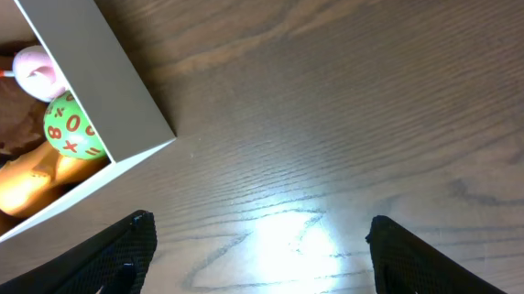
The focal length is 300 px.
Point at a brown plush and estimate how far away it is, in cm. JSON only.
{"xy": [7, 112], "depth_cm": 29.3}
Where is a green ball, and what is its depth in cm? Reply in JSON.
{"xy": [72, 137], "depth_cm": 24.0}
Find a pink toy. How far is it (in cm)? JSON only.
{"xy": [39, 78], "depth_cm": 28.6}
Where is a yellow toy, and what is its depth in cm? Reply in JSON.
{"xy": [41, 170], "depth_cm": 28.7}
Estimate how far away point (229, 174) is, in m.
0.32
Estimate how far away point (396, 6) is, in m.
0.27
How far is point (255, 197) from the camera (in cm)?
31.9
